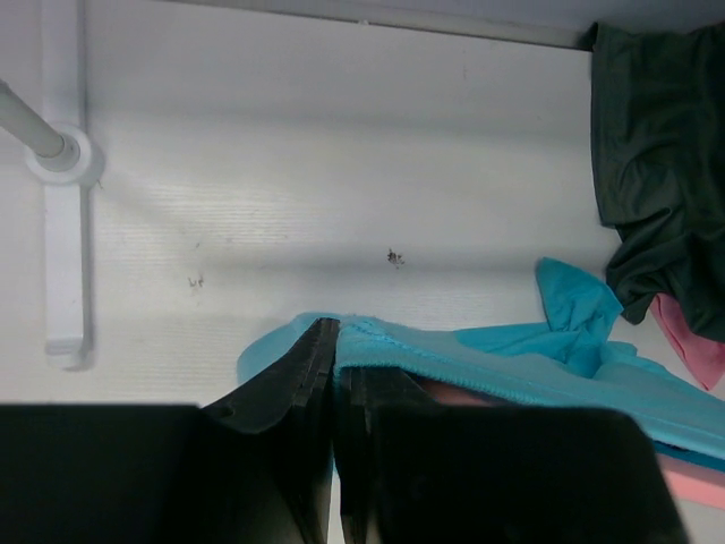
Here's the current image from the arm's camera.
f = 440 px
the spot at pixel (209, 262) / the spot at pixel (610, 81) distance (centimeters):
51
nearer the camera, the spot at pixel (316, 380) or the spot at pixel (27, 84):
spot at pixel (316, 380)
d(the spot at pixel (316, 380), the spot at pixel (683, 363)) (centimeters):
59
